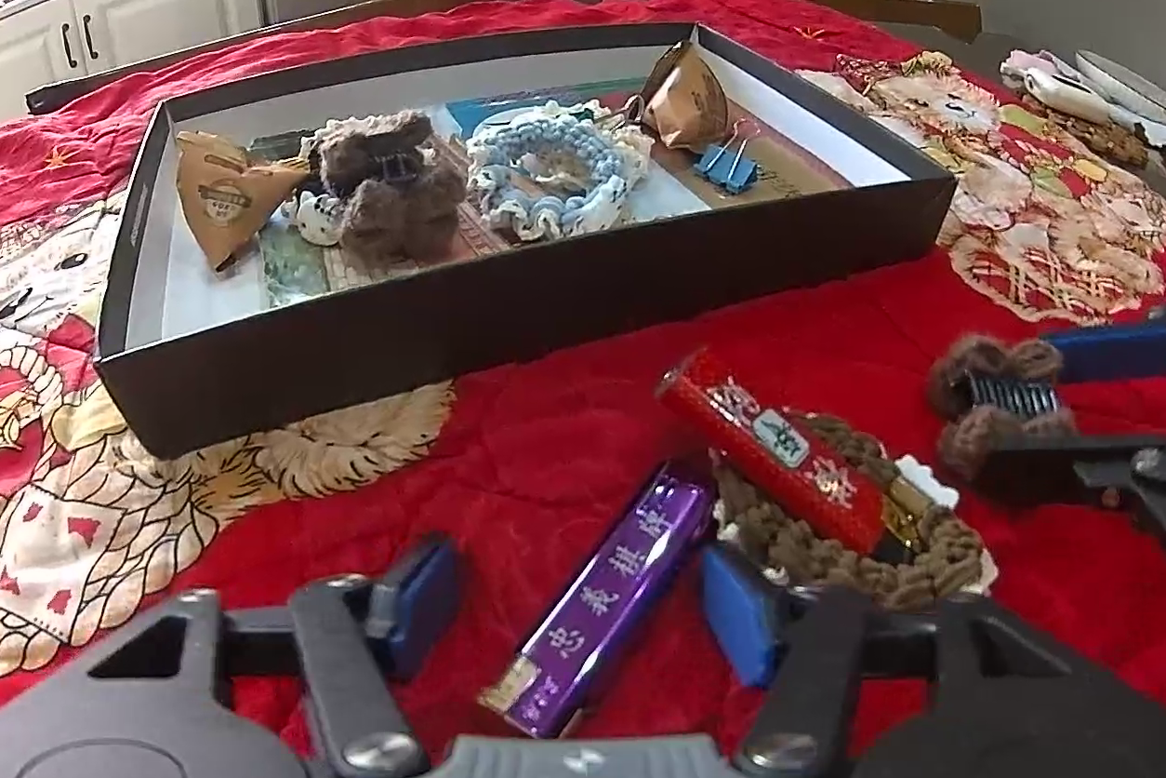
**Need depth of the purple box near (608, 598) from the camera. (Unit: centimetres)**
The camera is 14.9 cm from the purple box near (608, 598).

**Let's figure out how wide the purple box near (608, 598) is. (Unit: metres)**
Close to 0.018 m.

